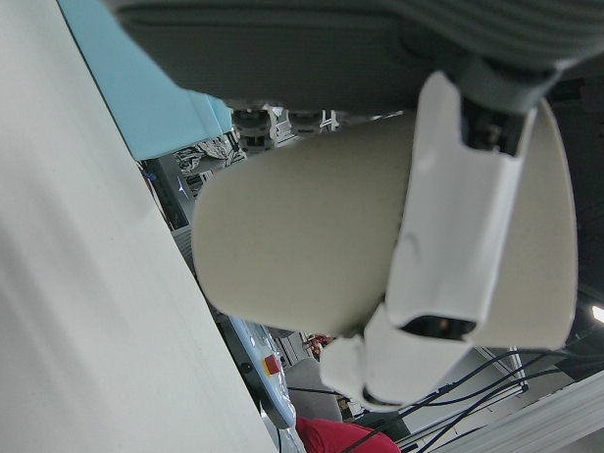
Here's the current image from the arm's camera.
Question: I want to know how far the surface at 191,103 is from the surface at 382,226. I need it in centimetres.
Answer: 43.9 cm

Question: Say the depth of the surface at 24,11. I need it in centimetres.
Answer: 37.0 cm

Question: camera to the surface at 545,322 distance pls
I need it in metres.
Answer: 0.099 m

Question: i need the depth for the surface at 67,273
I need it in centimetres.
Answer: 26.3 cm

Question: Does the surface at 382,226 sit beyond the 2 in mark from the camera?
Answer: Yes

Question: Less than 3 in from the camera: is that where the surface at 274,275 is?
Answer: No

